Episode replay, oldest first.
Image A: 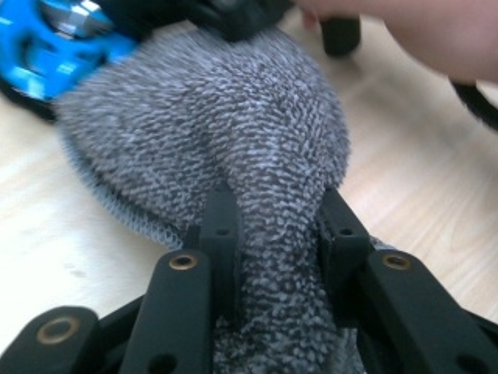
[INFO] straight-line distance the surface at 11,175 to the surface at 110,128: 8 cm.
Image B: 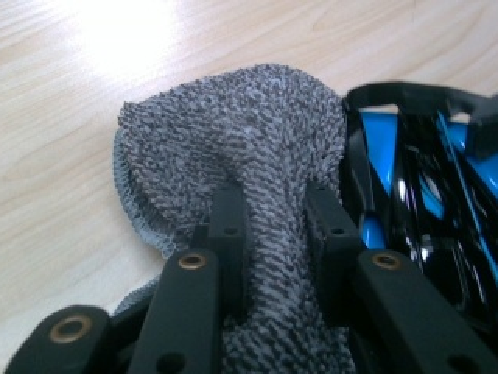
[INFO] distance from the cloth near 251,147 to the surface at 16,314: 9 cm.
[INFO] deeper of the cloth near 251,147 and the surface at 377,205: The surface at 377,205.
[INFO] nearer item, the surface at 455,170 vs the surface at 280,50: The surface at 455,170.
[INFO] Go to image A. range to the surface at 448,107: 24 cm.
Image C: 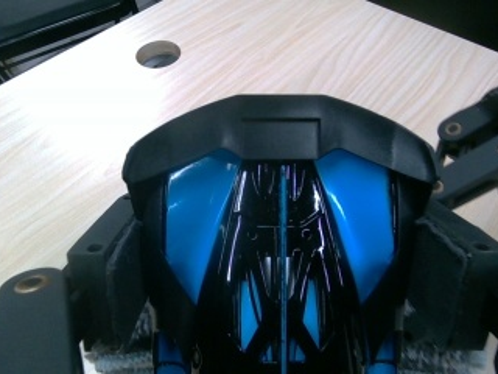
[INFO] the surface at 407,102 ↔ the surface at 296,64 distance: 12 cm.
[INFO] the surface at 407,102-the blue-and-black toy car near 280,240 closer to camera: The blue-and-black toy car near 280,240.
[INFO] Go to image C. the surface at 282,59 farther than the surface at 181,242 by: 29 cm.
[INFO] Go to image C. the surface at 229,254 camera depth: 7 cm.
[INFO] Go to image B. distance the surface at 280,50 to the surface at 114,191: 11 cm.
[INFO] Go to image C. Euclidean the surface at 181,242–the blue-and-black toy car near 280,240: 2 cm.
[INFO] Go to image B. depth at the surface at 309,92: 10 cm.
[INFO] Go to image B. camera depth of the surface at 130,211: 11 cm.
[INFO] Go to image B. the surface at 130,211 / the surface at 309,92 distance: 7 cm.
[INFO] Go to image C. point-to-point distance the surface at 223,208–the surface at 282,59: 33 cm.
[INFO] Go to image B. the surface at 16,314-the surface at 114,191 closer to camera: The surface at 16,314.
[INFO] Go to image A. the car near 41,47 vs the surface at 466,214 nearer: The car near 41,47.
